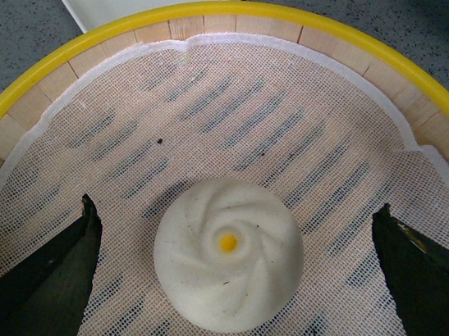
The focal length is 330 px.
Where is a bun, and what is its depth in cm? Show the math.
Position in the image: (228, 252)
Opposite edges: (174, 201), (281, 308)
Apparent size = sqrt((281 - 174)^2 + (308 - 201)^2) = 151 px
Physical size ≈ 5.4 cm
Depth = focal length * physical size / apparent size = 330 * 5.4 / 151 = 11.8 cm
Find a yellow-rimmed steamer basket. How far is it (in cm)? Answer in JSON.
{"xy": [286, 17], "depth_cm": 15.3}
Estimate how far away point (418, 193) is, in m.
0.146
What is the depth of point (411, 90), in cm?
13.9
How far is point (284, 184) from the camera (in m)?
0.155
